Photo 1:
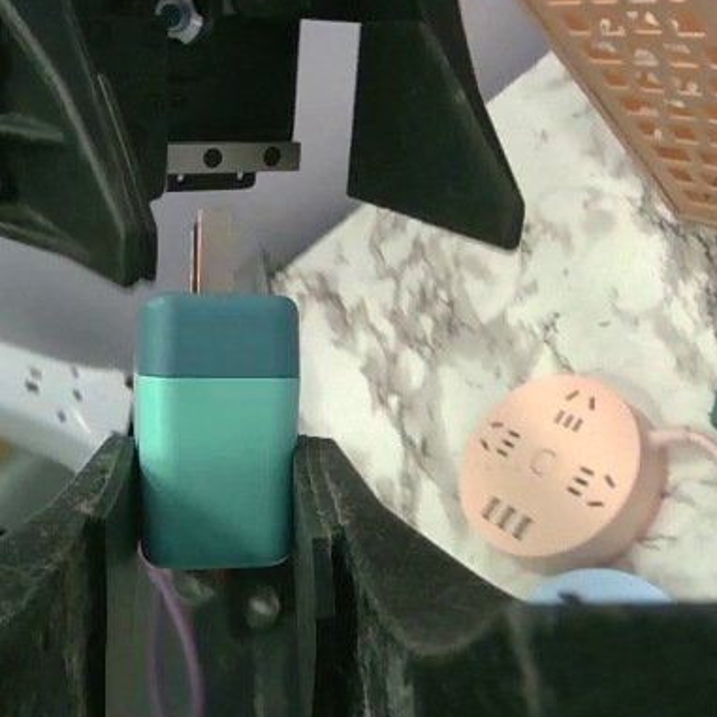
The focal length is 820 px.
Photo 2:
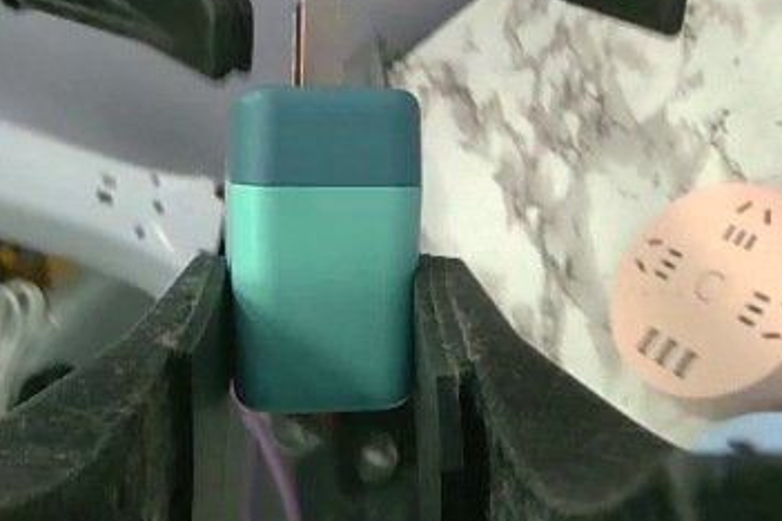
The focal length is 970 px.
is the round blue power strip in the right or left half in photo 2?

Right

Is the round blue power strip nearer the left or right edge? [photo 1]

Right

